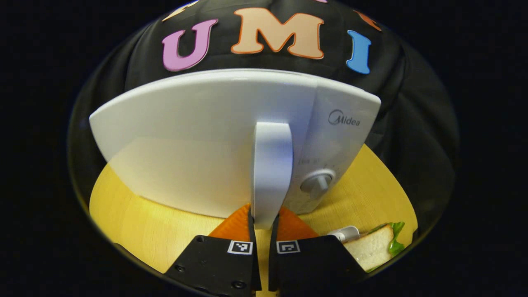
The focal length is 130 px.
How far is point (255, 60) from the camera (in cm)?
37.8
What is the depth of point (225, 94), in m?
0.066
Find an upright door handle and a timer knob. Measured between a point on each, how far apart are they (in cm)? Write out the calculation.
Upright door handle: at (269, 165), depth ≈ 6.6 cm
Timer knob: at (317, 184), depth ≈ 12.0 cm
Gap in the image plane ≈ 5.8 cm
Depth gap = 12.0 − 6.6 = 5.4 cm
Total distance = √(gap in the image plane² + depth gap²) = √(5.8² + 5.4²) = 7.9 cm
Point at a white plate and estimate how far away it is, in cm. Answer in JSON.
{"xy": [346, 232], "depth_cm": 16.4}
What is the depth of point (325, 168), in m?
0.114
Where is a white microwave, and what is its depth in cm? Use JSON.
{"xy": [206, 140], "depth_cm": 8.5}
